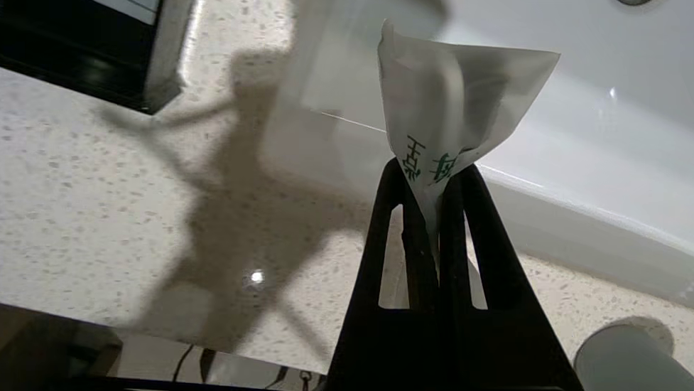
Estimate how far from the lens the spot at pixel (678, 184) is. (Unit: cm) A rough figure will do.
Roughly 42 cm
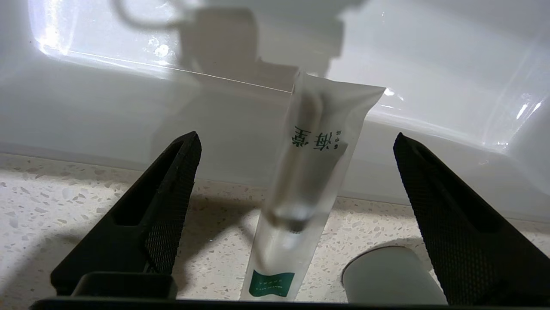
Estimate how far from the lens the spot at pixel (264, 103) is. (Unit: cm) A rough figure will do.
Roughly 25 cm
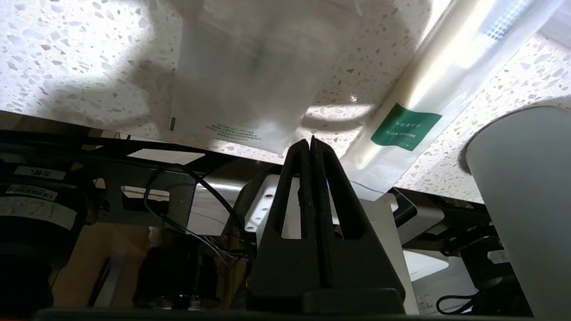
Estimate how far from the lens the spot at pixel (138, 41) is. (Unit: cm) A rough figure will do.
Roughly 12 cm
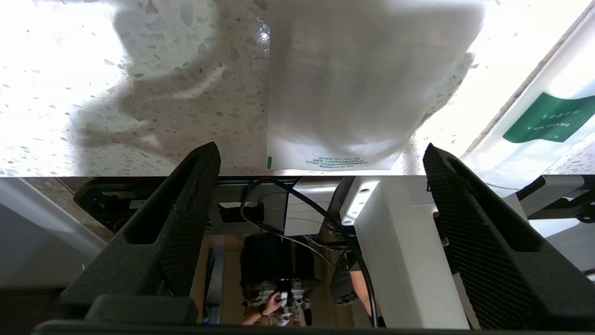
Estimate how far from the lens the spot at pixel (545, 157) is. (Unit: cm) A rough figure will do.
Roughly 15 cm
